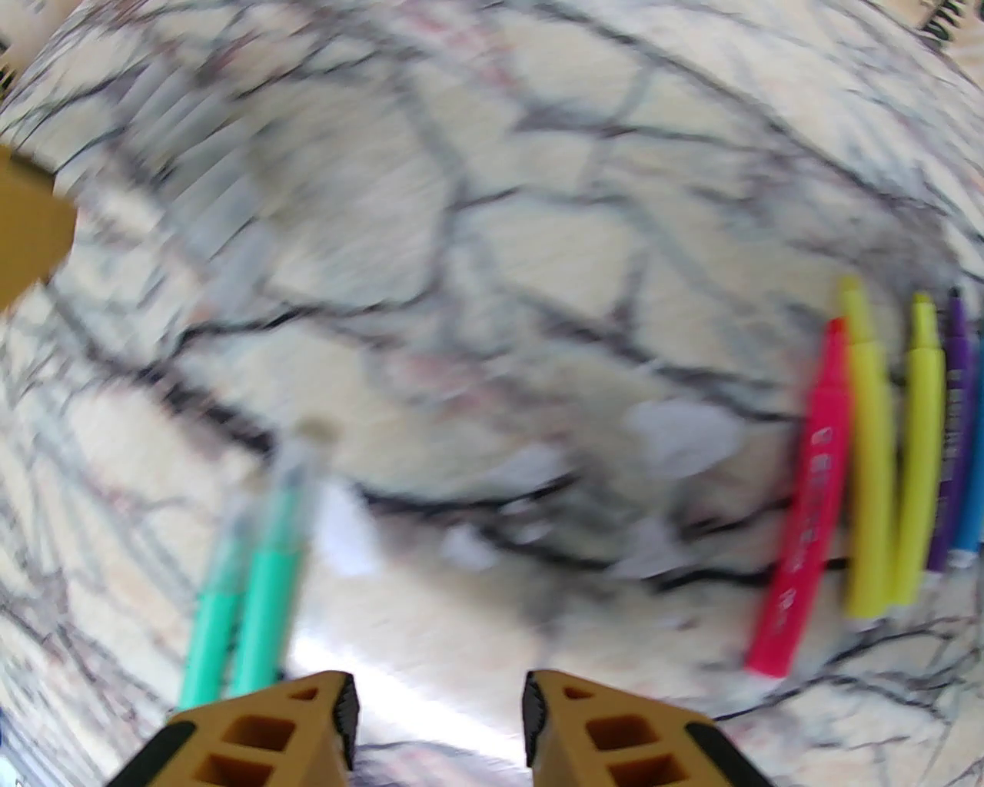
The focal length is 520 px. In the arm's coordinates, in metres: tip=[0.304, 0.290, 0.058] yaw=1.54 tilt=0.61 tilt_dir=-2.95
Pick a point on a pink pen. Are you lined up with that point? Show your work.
Pink pen: at (815, 512)
Where the gripper would land if lowered straight down: (482, 583)
Gap right in the picture ≈ 0.105 m
Gap up in the picture ≈ 0.016 m
Picture right, in the arm's axes = (cos(yaw), sin(yaw)) = (cos(1.54), sin(1.54)) = (0.031, 1.000)
Picture up, in the arm's axes = (-sin(yaw), cos(yaw)) = (-1.000, 0.031)
Move = gap right × picture right + gap up × picture up = 0.105 × (0.031, 1.000) + 0.016 × (-1.000, 0.031) = (-0.013, 0.105) m
Target = tip + move = (0.304, 0.290) + (-0.013, 0.105) = (0.291, 0.395) m
Distance to move = √((-0.013)² + 0.105²) = 0.106 m
Lined up (within 0.02 m)? 0.106 ≥ 0.02, so no
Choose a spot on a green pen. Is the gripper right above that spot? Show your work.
Green pen: at (224, 586)
Where the gripper would land if lowered straight down: (482, 583)
Gap right in the picture ≈ -0.085 m
Gap up in the picture ≈ -0.006 m
Picture right, in the arm's axes = (cos(yaw), sin(yaw)) = (cos(1.54), sin(1.54)) = (0.031, 1.000)
Picture up, in the arm's axes = (-sin(yaw), cos(yaw)) = (-1.000, 0.031)
Move = gap right × picture right + gap up × picture up = -0.085 × (0.031, 1.000) + (-0.006) × (-1.000, 0.031) = (0.003, -0.085) m
Target = tip + move = (0.304, 0.290) + (0.003, -0.085) = (0.307, 0.205) m
Distance to move = √(0.003² + (-0.085)²) = 0.085 m
Lined up (within 0.02 m)? 0.085 ≥ 0.02, so no
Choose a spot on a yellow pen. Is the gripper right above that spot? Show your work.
Yellow pen: at (872, 490)
Where the gripper would land if lowered straight down: (482, 583)
Gap right in the picture ≈ 0.131 m
Gap up in the picture ≈ 0.020 m
Picture right, in the arm's axes = (cos(yaw), sin(yaw)) = (cos(1.54), sin(1.54)) = (0.031, 1.000)
Picture up, in the arm's axes = (-sin(yaw), cos(yaw)) = (-1.000, 0.031)
Move = gap right × picture right + gap up × picture up = 0.131 × (0.031, 1.000) + 0.020 × (-1.000, 0.031) = (-0.016, 0.132) m
Target = tip + move = (0.304, 0.290) + (-0.016, 0.132) = (0.288, 0.422) m
Distance to move = √((-0.016)² + 0.132²) = 0.133 m
Lined up (within 0.02 m)? 0.133 ≥ 0.02, so no
